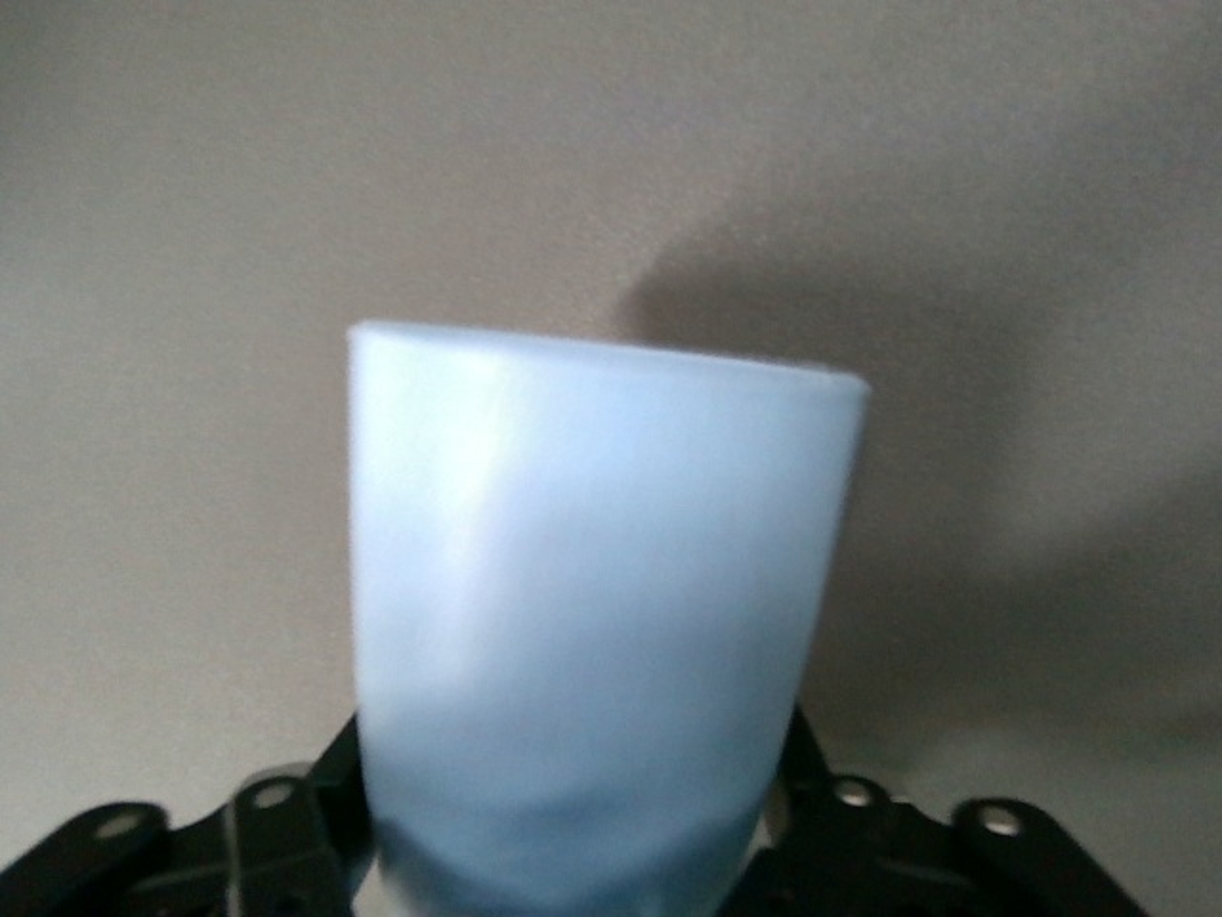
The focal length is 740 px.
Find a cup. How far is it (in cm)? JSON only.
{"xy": [596, 526], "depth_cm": 8.8}
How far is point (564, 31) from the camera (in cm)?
15.2
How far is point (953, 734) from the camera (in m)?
0.154
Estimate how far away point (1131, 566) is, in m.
0.132
